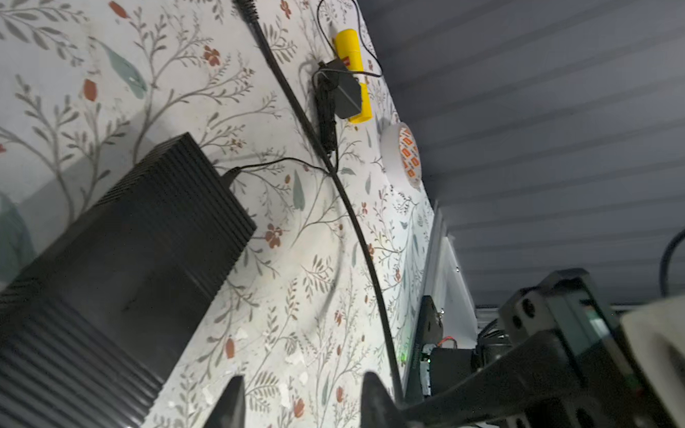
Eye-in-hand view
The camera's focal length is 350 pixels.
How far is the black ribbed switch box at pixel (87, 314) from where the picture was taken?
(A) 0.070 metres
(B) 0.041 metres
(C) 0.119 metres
(C)
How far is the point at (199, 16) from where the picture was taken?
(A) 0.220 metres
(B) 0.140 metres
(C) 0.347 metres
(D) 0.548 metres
(A)
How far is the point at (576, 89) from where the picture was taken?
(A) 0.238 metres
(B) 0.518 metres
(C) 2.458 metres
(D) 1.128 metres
(B)
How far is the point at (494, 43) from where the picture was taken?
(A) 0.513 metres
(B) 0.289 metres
(A)
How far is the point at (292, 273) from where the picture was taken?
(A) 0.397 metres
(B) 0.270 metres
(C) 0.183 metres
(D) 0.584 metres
(B)
